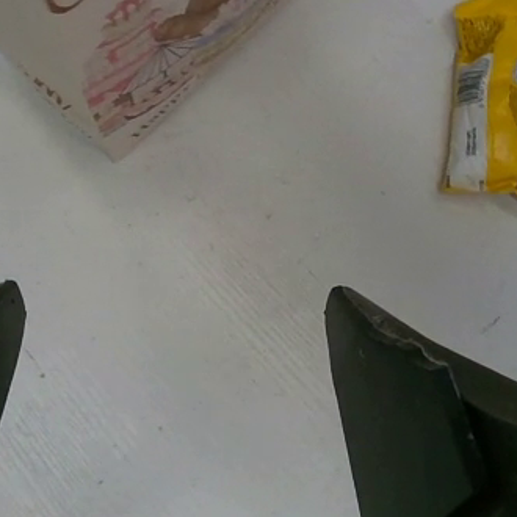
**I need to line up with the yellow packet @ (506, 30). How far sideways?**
Right: 18.1 cm

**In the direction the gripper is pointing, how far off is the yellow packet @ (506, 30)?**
About 23.0 cm

